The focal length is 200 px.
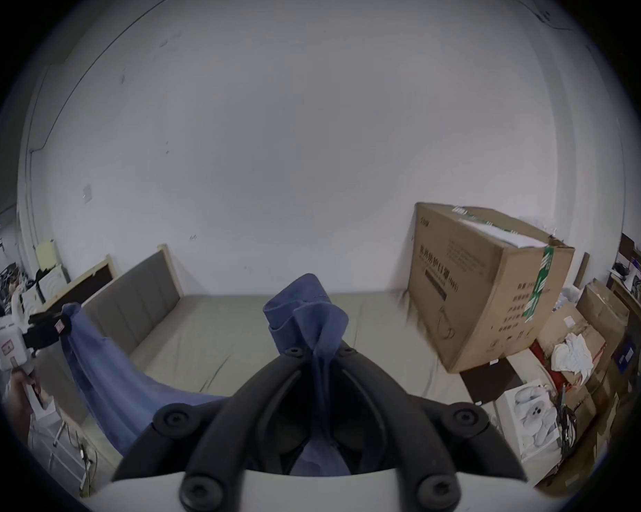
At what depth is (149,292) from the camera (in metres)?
0.853

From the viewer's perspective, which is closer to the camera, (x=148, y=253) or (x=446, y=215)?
(x=446, y=215)

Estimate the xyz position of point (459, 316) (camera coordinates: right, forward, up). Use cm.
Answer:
(47.4, 53.9, -20.4)

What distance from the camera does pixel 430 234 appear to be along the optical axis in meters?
0.778

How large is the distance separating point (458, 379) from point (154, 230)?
5.952ft

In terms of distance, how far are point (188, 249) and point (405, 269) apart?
1.323 meters

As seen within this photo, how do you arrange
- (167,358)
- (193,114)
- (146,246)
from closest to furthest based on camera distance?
(167,358) < (193,114) < (146,246)

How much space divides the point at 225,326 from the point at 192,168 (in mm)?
867

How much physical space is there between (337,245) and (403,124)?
2.292 ft

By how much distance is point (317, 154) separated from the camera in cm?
82.9

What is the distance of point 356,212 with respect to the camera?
3.065ft

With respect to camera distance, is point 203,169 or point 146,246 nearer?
point 203,169

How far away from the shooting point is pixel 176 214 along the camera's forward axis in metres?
0.969

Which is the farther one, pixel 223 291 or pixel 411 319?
pixel 223 291

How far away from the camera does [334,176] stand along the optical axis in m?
0.868

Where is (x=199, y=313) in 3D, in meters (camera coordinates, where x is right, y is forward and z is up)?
(-0.706, 0.972, -0.334)

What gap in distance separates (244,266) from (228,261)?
4.01 inches

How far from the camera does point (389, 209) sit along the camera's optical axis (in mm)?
916

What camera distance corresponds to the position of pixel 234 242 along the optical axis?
1.024 meters

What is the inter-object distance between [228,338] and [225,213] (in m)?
0.643

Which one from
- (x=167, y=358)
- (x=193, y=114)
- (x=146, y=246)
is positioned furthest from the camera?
(x=146, y=246)

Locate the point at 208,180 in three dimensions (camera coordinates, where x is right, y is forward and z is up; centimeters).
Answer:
(-59.5, 89.1, 40.7)

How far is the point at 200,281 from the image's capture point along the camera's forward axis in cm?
113.8
